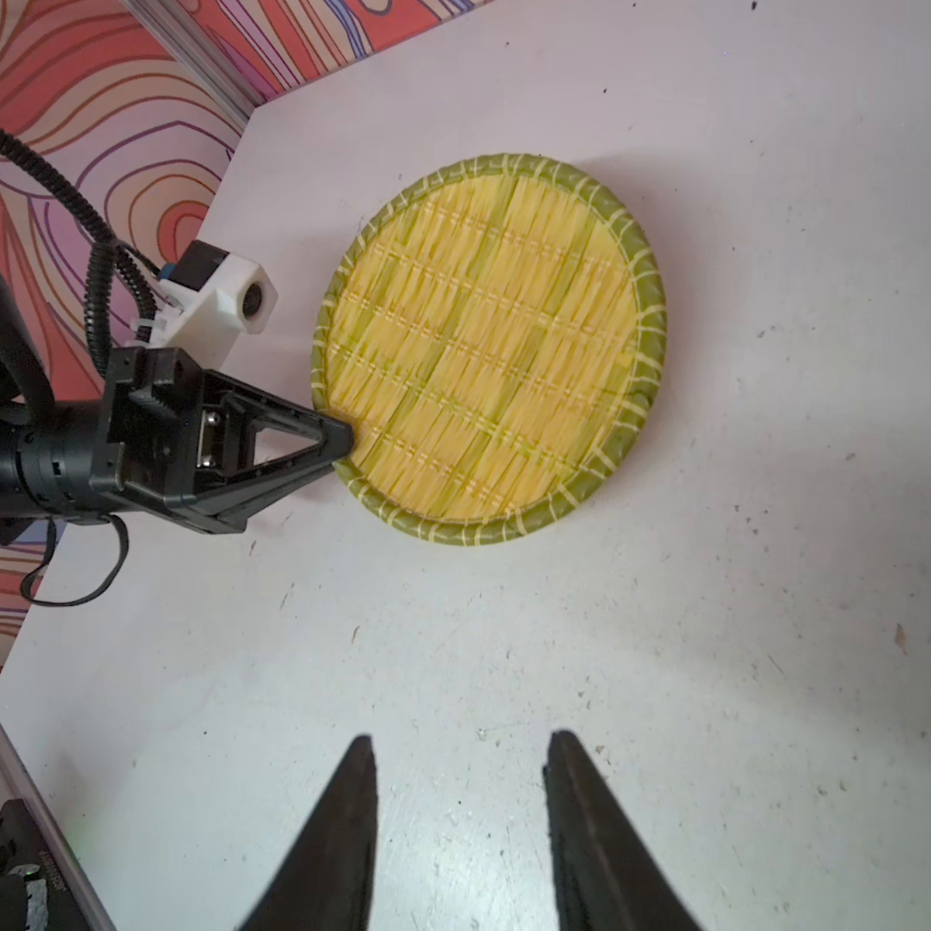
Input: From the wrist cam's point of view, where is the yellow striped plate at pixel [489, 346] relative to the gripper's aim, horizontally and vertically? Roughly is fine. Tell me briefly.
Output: It needs 1 cm to the right and 2 cm up.
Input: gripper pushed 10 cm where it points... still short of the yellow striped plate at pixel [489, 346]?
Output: yes
